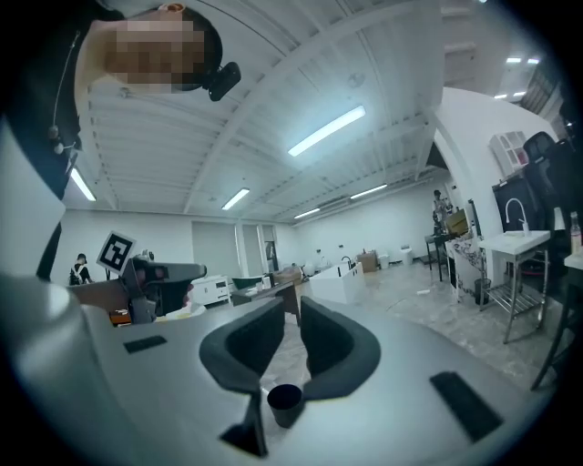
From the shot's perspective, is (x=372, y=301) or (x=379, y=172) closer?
(x=372, y=301)

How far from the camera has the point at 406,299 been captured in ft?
5.20

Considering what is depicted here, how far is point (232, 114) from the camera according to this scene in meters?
1.29

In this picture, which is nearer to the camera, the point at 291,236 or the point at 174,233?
the point at 174,233

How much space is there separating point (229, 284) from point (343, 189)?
173.84 inches

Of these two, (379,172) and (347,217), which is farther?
(347,217)

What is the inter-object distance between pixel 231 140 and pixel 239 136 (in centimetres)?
13.6

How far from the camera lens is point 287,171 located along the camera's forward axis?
8.982ft

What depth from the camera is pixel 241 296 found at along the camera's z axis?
1402 millimetres

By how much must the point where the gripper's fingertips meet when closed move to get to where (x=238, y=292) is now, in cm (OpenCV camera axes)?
(-62.8, 71.1, 142.6)

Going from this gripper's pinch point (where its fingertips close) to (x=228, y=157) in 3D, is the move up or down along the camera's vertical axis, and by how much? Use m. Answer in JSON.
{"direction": "up", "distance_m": 1.241}

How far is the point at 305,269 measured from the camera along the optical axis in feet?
18.25

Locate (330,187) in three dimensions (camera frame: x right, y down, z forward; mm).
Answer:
(1179, -1247, 3873)

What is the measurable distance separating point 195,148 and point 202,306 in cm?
291.7

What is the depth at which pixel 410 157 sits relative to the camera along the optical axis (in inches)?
99.69

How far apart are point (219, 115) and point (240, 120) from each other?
36.1cm

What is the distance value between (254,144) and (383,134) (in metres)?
2.13

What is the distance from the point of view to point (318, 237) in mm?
5738

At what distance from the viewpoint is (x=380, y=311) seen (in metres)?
1.57

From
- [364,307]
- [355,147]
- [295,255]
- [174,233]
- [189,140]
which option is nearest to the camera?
[189,140]

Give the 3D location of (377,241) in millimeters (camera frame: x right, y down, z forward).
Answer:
(2996, 398, 4244)

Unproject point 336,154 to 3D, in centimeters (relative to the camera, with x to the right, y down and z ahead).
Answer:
(87.6, -143.7, 233.4)

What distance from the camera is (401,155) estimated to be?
2466mm

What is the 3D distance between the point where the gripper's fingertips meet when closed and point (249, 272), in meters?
4.75

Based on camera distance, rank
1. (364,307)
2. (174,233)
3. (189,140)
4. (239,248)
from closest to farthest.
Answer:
1. (189,140)
2. (364,307)
3. (174,233)
4. (239,248)

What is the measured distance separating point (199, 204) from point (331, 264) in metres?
4.99

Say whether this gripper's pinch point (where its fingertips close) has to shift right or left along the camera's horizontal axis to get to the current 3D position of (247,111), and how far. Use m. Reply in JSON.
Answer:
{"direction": "left", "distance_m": 0.440}
